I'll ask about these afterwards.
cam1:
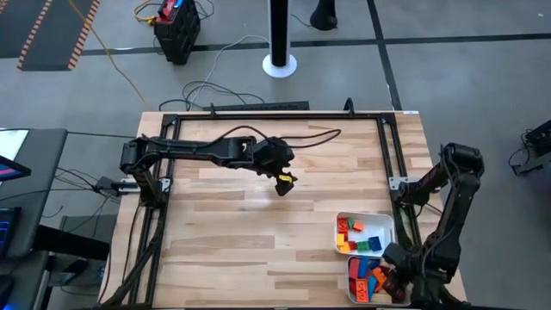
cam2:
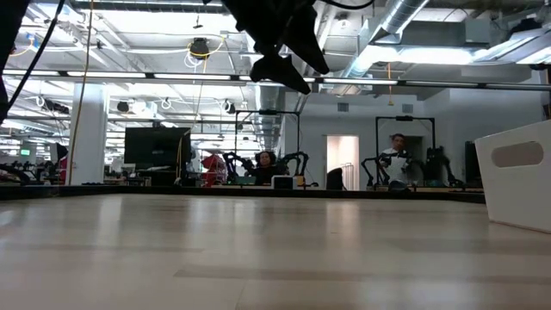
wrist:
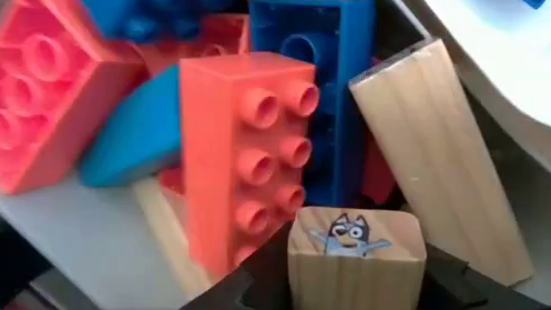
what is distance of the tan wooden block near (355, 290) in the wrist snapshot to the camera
roughly 73 mm
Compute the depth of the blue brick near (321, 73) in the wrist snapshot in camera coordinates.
roughly 100 mm
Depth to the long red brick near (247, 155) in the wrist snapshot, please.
roughly 91 mm
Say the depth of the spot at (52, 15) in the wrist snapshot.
roughly 111 mm
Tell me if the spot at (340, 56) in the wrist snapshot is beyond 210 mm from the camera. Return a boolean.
false
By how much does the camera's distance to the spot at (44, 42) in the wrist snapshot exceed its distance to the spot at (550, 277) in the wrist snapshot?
roughly 21 mm
